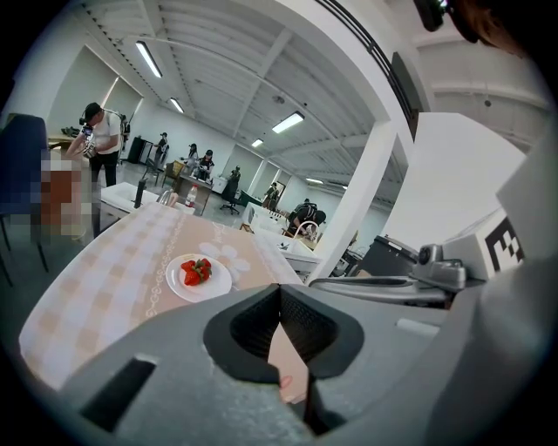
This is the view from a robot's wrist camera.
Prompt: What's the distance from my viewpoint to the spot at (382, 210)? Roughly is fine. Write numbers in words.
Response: four hundred ten centimetres

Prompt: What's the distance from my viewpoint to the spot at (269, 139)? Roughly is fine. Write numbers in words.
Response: four hundred twenty-four centimetres

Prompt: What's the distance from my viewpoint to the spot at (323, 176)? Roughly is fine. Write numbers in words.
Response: four hundred sixty-nine centimetres

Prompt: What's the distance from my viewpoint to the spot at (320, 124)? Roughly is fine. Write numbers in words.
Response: two hundred four centimetres

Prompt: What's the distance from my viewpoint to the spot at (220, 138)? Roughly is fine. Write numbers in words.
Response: four hundred twenty-nine centimetres

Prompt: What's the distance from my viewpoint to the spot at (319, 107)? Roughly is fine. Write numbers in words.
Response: one hundred eighty-two centimetres

